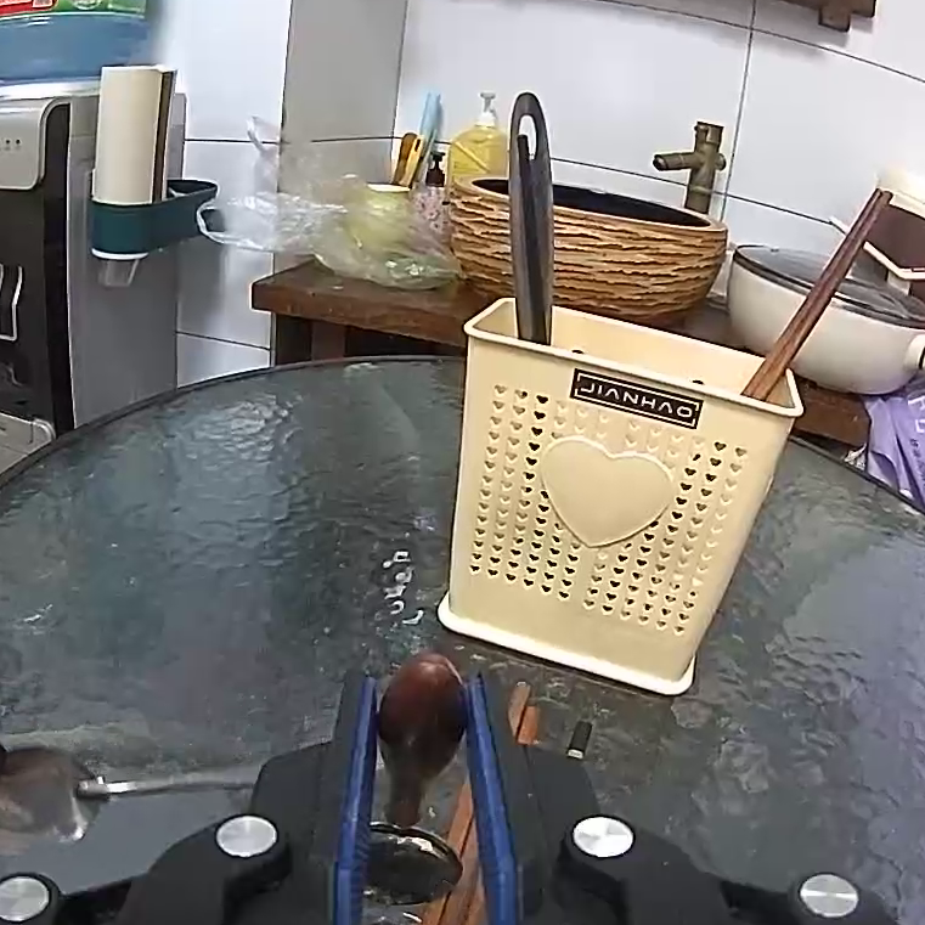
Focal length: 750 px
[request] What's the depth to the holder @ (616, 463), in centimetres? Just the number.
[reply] 31
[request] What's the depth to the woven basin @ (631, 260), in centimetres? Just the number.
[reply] 83
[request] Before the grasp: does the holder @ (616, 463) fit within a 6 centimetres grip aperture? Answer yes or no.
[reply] no
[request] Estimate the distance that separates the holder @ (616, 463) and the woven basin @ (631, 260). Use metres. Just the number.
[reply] 0.62
